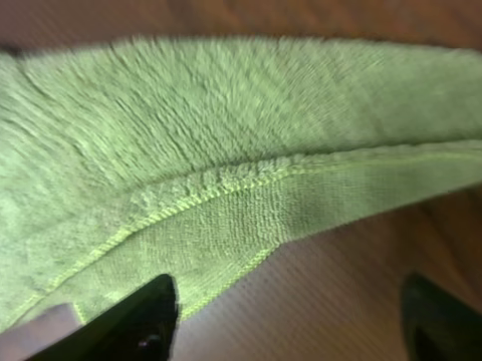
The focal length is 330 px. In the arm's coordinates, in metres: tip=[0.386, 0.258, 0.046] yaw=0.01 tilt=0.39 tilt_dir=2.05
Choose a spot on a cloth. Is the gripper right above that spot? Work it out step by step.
Cloth: pixel (170, 153)
Spot straight below the gripper: (306, 246)
Error right in the image ~ -0.066 m
Error up in the image ~ 0.042 m
Image right, in the arm's axes = (cos(yaw), sin(yaw)) = (cos(0.01), sin(0.01)) = (1.000, 0.010)
Image up, in the arm's axes = (-sin(yaw), cos(yaw)) = (-0.010, 1.000)
Move = error right * image right + error up * image up = -0.066 * (1.000, 0.010) + 0.042 * (-0.010, 1.000) = (-0.066, 0.041) m
Target = tip + move = (0.386, 0.258) + (-0.066, 0.041) = (0.320, 0.299) m
Length of the move = sqrt((-0.066)**2 + 0.041**2) = 0.078 m
Lined up (within 0.02 m)? 0.078 >= 0.02, so no
